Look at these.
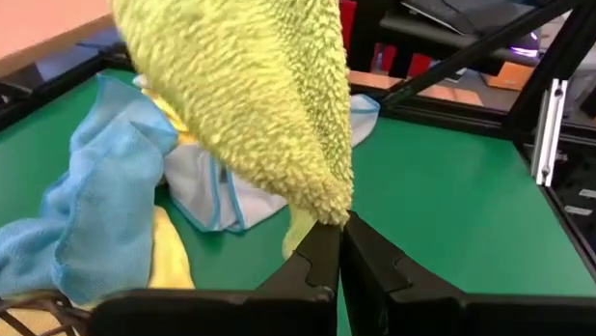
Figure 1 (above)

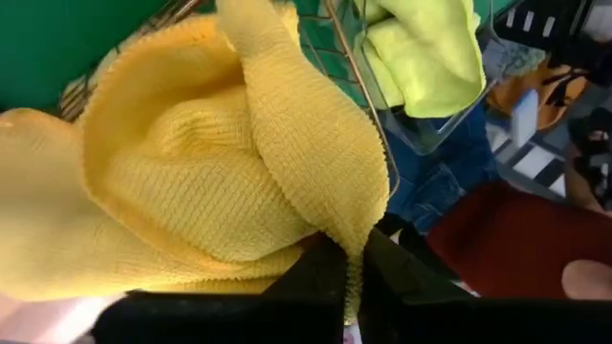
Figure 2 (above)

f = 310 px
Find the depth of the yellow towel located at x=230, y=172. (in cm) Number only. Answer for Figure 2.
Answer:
10
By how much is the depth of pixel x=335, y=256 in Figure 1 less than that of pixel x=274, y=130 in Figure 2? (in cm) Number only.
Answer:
3
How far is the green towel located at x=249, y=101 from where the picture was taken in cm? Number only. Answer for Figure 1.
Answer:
10
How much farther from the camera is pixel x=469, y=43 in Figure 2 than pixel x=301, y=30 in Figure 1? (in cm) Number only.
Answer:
21
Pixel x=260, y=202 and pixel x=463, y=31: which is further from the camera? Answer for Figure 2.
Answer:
pixel x=463, y=31
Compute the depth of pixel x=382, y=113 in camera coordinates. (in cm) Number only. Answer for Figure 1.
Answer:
52
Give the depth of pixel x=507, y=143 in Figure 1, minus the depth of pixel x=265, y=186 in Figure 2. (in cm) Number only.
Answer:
40
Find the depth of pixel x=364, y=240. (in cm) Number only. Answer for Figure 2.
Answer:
8
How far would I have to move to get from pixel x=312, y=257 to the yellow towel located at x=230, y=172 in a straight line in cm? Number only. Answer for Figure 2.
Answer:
4
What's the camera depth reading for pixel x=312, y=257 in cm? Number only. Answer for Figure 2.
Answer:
7
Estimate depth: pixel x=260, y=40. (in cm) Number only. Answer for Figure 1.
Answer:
10
